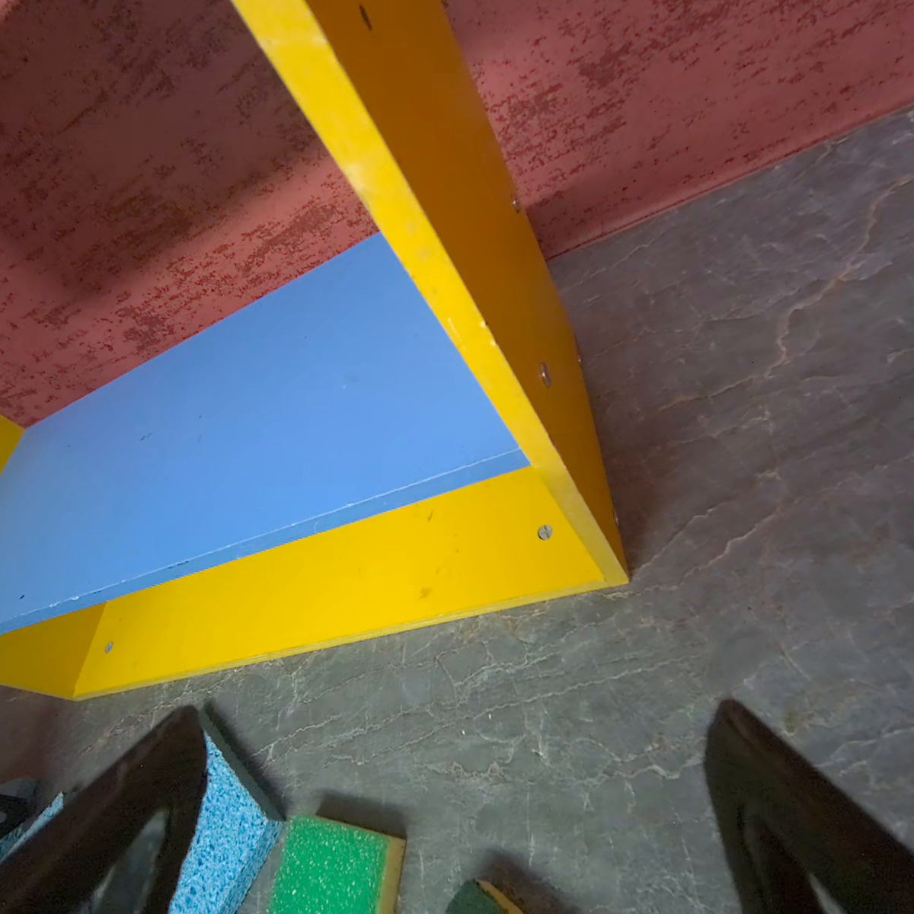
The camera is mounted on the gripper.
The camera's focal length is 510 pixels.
- How far off is the blue board at [316, 413] from the hand's fingertips? Reply in plain English.
- Approximately 8.0 inches.
